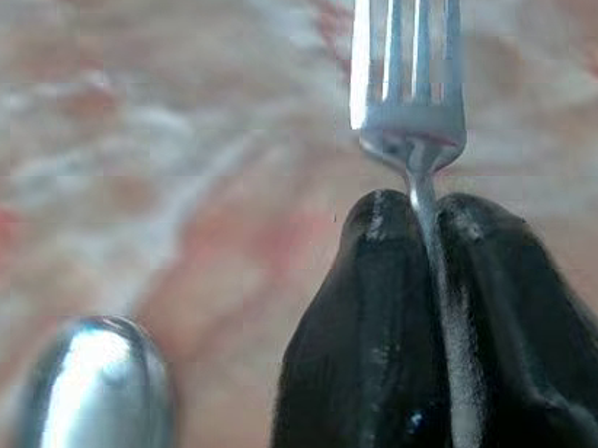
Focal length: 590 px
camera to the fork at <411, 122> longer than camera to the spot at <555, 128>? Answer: No.
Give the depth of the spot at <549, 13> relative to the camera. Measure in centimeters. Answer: 28.8 cm.
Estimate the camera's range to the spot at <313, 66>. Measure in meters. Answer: 0.280 m.
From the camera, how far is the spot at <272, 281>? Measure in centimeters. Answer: 18.2 cm.
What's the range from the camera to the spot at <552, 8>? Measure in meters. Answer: 0.291 m.
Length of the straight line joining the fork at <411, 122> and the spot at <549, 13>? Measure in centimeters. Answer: 21.6 cm.
